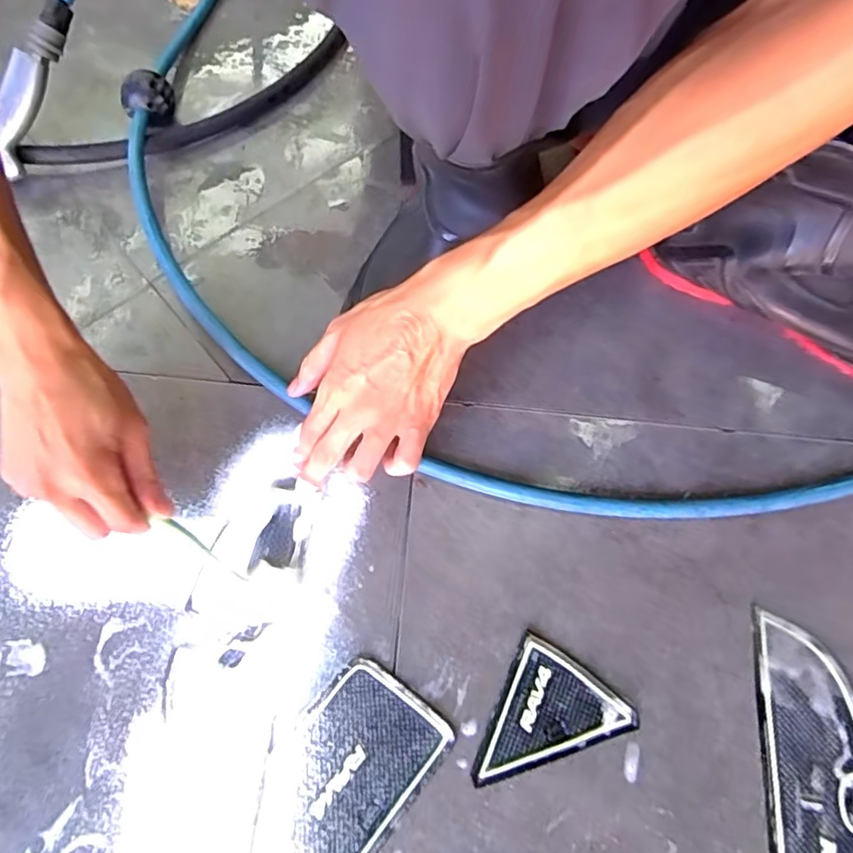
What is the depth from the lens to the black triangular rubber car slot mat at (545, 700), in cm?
36.8
